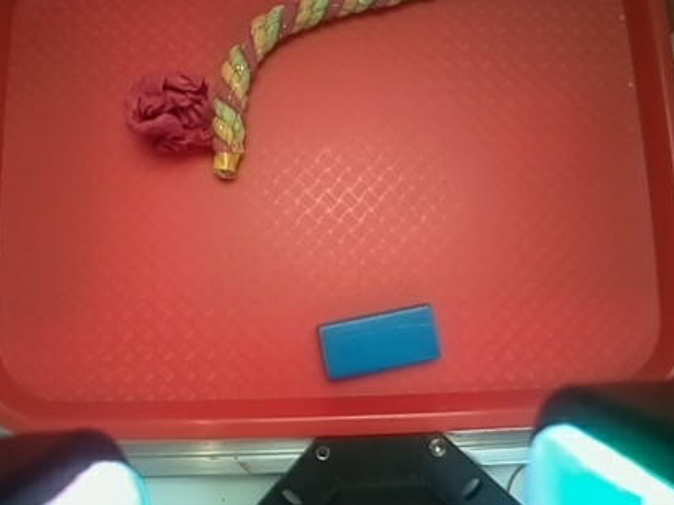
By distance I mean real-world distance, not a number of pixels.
[INFO] pixel 37,97 to pixel 328,426 dist: 24.8 cm
[INFO] wrinkly red cloth ball in frame: Yep
[INFO] pixel 465,198–pixel 240,476 distance: 19.6 cm
[INFO] small blue block (x, y): 380,341
[INFO] red tray (x, y): 497,206
